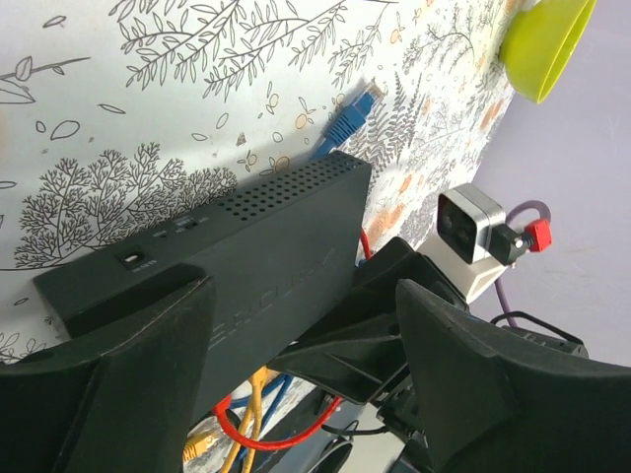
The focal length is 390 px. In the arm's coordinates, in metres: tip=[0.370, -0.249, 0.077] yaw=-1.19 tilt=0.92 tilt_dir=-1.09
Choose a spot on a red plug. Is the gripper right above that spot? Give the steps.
Red plug: pixel (537, 229)
Where the gripper would land: (254, 256)
Gap right in the picture: about 0.163 m
Gap up in the picture: about -0.055 m, after correcting for the viewing angle (in raw pixels, the point is above the landing spot)
Picture right, in the arm's axes = (cos(yaw), sin(yaw)) = (cos(-1.19), sin(-1.19)) = (0.372, -0.928)
Picture up, in the arm's axes = (-sin(yaw), cos(yaw)) = (0.928, 0.372)
Move = gap right * picture right + gap up * picture up = 0.163 * (0.372, -0.928) + (-0.055) * (0.928, 0.372) = (0.010, -0.172) m
New position = tip + move = (0.370, -0.249) + (0.010, -0.172) = (0.380, -0.421) m
Length of the move = sqrt(0.010^2 + (-0.172)^2) = 0.172 m
Lined up (within 0.02 m)? 0.172 >= 0.02, so no
